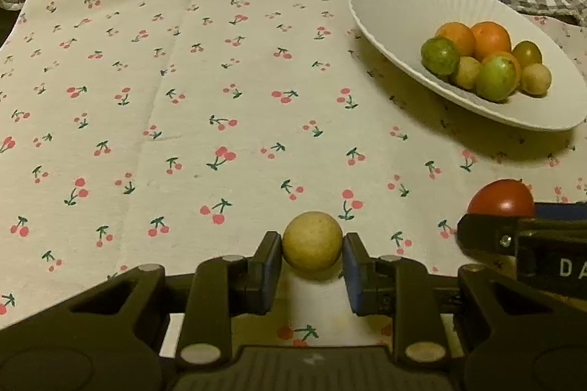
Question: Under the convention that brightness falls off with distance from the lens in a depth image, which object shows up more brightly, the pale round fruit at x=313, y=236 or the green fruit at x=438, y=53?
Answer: the pale round fruit

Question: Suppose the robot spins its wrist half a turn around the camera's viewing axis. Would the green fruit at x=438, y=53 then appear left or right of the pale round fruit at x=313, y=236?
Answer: left

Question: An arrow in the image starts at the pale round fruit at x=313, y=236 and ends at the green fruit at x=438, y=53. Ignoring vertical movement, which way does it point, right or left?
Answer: right

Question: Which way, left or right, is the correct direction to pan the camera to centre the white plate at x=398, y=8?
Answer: right

